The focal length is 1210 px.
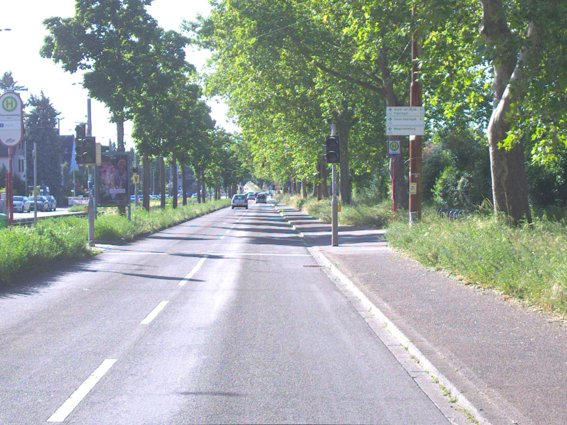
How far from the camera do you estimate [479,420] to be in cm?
817

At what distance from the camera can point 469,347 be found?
11.1 m

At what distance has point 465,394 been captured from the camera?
8.85m

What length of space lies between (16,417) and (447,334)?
17.2 ft

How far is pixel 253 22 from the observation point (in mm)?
42282

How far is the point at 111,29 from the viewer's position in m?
46.3

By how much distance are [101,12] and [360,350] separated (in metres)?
36.5

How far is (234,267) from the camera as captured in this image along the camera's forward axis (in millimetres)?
23732

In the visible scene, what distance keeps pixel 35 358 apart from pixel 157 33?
122 feet

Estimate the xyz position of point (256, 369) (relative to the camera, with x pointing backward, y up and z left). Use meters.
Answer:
(-10.34, -1.33, 0.23)

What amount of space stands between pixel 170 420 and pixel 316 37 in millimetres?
35081

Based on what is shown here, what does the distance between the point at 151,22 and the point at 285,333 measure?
35.5 meters

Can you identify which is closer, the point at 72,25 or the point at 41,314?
the point at 41,314

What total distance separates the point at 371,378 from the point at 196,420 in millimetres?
2321

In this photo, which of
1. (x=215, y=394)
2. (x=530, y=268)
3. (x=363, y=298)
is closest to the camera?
(x=215, y=394)

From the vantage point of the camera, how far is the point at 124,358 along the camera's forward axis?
11.0m

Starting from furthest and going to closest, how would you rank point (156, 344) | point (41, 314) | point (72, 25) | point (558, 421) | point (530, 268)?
point (72, 25) → point (530, 268) → point (41, 314) → point (156, 344) → point (558, 421)

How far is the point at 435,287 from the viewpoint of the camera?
17647 millimetres

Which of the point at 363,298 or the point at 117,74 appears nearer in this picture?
the point at 363,298

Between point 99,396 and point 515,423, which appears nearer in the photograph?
point 515,423

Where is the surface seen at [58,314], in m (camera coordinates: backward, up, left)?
(-14.77, -1.23, 2.74)

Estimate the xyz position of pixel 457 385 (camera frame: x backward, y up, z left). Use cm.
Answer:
(-929, -132, -133)

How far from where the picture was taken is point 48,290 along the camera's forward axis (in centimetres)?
1840
